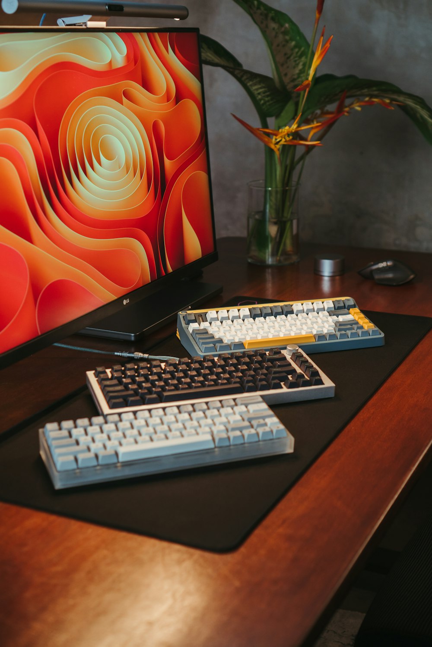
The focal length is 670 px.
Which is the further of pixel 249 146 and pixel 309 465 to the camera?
pixel 249 146

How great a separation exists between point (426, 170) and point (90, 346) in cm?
97

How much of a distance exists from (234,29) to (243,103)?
0.59 feet

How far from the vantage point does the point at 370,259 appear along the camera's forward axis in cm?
155

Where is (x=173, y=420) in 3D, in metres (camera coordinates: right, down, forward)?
(-0.05, 0.11, 0.73)

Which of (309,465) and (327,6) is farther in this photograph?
(327,6)

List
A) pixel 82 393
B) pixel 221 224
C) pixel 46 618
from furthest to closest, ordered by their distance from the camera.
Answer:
pixel 221 224 → pixel 82 393 → pixel 46 618

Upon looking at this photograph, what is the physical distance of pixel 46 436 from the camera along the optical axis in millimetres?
708

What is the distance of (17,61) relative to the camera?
84 centimetres

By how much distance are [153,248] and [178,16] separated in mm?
469

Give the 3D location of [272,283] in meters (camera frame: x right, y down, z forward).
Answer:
(0.12, -0.08, 1.38)

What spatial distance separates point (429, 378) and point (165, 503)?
458 millimetres

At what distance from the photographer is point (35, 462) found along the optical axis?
2.38ft

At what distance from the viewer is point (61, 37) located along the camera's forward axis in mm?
903

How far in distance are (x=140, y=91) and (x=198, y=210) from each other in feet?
0.87

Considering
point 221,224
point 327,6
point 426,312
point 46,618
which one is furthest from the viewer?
point 221,224

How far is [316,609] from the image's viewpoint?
0.52 m

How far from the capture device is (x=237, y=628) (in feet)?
1.66

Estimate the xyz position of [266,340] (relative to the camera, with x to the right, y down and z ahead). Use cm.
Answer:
(7, 3, 99)

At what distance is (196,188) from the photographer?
49.0 inches

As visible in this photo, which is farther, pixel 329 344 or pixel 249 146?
pixel 249 146

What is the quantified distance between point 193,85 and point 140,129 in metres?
0.20

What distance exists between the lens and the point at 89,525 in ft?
2.05
